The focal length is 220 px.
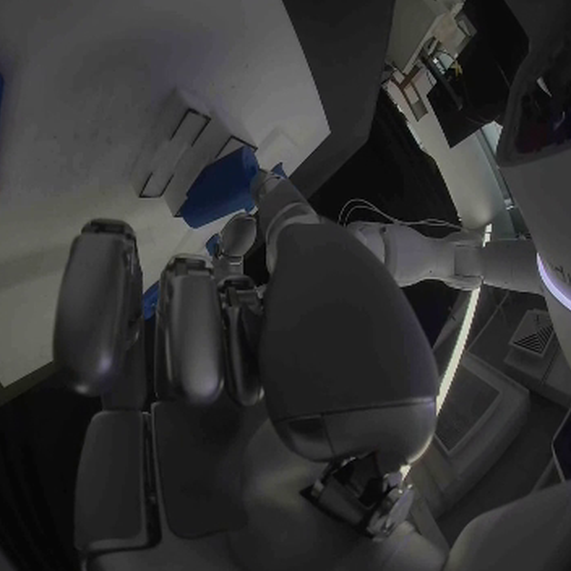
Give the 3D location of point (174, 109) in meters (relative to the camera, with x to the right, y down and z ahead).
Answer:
(-0.056, -0.071, 0.085)

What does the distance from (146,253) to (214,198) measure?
0.107 metres

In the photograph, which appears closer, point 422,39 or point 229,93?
point 229,93

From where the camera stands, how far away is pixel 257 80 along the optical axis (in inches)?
4.56

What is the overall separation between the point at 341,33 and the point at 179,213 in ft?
0.579

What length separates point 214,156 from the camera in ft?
0.413

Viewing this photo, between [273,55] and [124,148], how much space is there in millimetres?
102

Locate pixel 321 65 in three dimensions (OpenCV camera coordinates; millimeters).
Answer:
(36, -151, 149)

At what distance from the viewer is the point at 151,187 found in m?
0.109

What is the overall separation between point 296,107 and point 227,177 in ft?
0.351

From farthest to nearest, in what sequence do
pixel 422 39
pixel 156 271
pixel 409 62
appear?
pixel 409 62 > pixel 422 39 > pixel 156 271

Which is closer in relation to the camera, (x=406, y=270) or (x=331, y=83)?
(x=331, y=83)

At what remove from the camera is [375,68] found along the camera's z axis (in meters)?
0.222

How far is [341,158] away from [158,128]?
55.8 cm

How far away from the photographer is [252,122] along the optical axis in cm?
15.1

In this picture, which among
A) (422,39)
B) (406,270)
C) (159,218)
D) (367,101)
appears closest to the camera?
(159,218)

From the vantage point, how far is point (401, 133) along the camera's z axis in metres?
1.340

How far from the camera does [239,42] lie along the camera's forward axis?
8.3 centimetres

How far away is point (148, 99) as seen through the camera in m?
0.073

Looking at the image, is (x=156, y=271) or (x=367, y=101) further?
(x=367, y=101)

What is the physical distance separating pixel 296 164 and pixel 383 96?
5.236ft

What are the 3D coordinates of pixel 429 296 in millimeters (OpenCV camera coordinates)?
(1012, 85, 1372)

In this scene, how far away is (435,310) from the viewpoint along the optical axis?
1.395m
